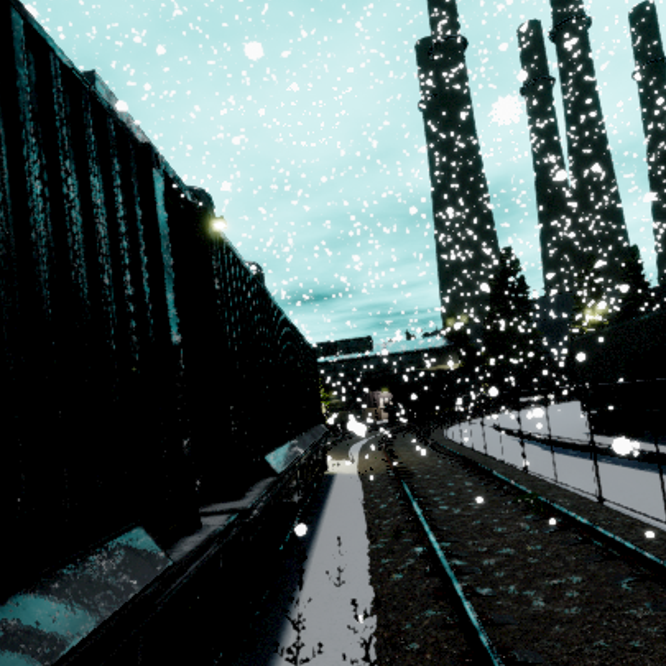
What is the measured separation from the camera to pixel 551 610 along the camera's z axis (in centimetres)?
483

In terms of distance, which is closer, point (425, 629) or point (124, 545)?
point (124, 545)

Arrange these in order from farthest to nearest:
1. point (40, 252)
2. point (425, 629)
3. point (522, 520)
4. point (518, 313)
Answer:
point (518, 313) → point (522, 520) → point (425, 629) → point (40, 252)

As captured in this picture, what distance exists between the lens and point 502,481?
11229mm

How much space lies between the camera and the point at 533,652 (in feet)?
13.4

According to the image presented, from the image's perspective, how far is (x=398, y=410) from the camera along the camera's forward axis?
44426 millimetres

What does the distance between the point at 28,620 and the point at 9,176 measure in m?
1.68

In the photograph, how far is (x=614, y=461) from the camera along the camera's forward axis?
51.6 feet

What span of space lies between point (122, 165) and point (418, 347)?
2420 inches

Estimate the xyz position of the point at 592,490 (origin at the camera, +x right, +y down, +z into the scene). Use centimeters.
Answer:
(533, 329, 1066)

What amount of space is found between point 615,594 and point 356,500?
735 centimetres

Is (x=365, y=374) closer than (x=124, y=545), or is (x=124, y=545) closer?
(x=124, y=545)

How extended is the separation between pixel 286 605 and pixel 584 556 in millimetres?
3647

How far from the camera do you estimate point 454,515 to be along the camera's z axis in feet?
30.0

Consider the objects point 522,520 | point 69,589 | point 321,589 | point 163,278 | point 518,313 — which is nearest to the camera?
point 69,589

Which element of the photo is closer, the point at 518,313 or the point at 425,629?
the point at 425,629

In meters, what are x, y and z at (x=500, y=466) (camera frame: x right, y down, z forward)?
(4.72, 3.82, 14.62)

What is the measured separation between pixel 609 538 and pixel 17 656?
6687 mm

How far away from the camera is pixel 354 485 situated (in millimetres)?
14113

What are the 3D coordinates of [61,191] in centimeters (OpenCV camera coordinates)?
(-126, -64, 250)

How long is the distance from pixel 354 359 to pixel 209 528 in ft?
195

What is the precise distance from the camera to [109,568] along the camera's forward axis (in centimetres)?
215

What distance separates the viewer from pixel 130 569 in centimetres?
227
